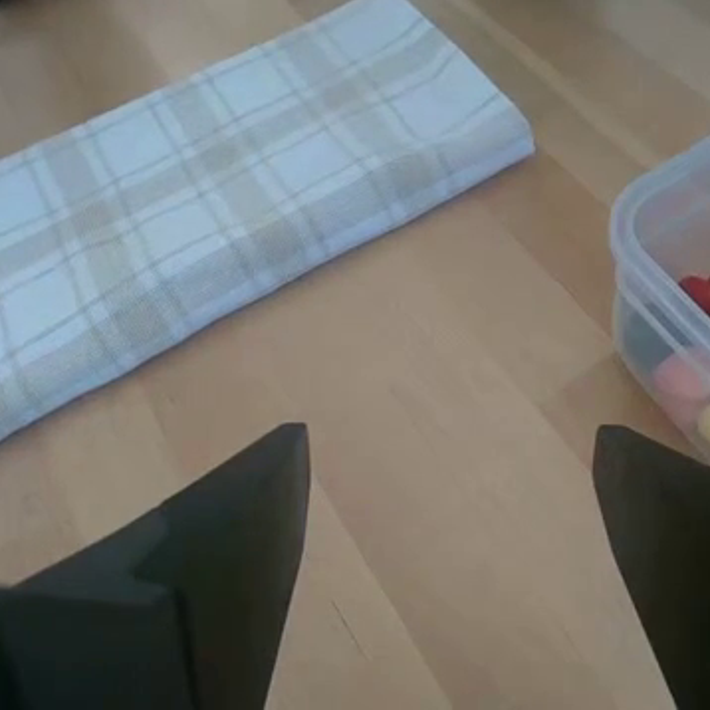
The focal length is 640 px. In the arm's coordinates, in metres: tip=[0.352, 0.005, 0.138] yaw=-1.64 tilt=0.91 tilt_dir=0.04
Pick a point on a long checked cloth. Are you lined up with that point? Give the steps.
Long checked cloth: at (4, 290)
Going straight down, the gripper lands at: (491, 610)
Offset right in the image ~ -0.225 m
Offset up in the image ~ 0.146 m
Image right, in the arm's axes = (cos(yaw), sin(yaw)) = (cos(-1.64), sin(-1.64)) = (-0.069, -0.998)
Image up, in the arm's axes = (-sin(yaw), cos(yaw)) = (0.998, -0.069)
Move = offset right * image right + offset up * image up = -0.225 * (-0.069, -0.998) + 0.146 * (0.998, -0.069) = (0.161, 0.214) m
Target = tip + move = (0.352, 0.005) + (0.161, 0.214) = (0.513, 0.219) m
Distance to move = sqrt(0.161**2 + 0.214**2) = 0.268 m
Lined up (within 0.02 m)? 0.268 >= 0.02, so no
